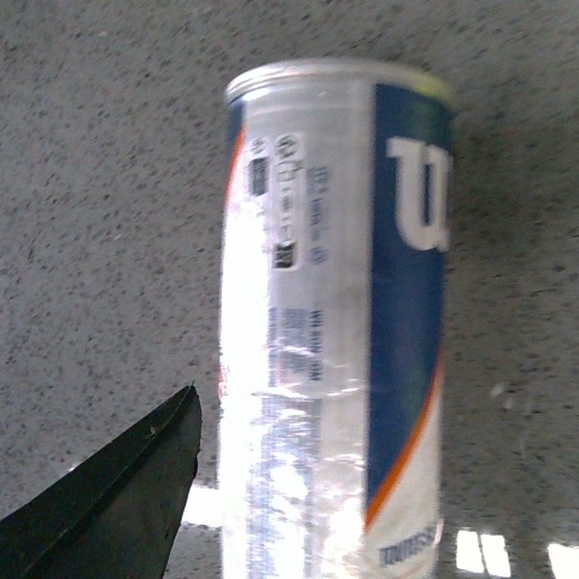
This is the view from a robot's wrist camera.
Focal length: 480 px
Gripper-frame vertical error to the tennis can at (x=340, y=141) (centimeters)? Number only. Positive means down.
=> -4.1
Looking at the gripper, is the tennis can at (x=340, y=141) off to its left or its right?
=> left
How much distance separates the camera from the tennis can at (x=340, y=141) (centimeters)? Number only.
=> 13.0
